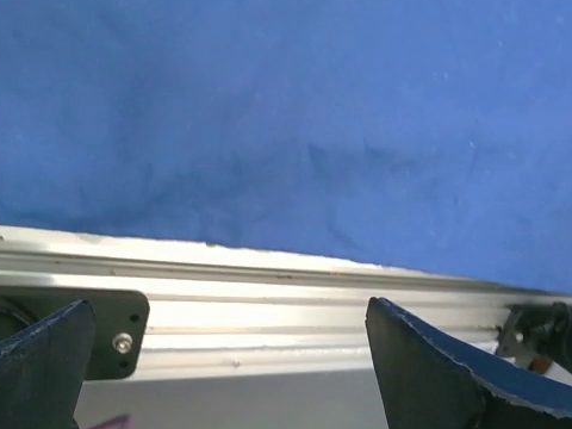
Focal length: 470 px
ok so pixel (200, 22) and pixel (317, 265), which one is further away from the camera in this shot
Pixel (317, 265).
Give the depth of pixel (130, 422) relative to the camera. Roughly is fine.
14 in.
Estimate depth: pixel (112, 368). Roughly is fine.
13 in.
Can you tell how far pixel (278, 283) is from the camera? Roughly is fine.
14 in.
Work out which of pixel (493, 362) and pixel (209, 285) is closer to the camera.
Pixel (493, 362).
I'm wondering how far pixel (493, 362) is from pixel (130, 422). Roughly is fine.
14 in.
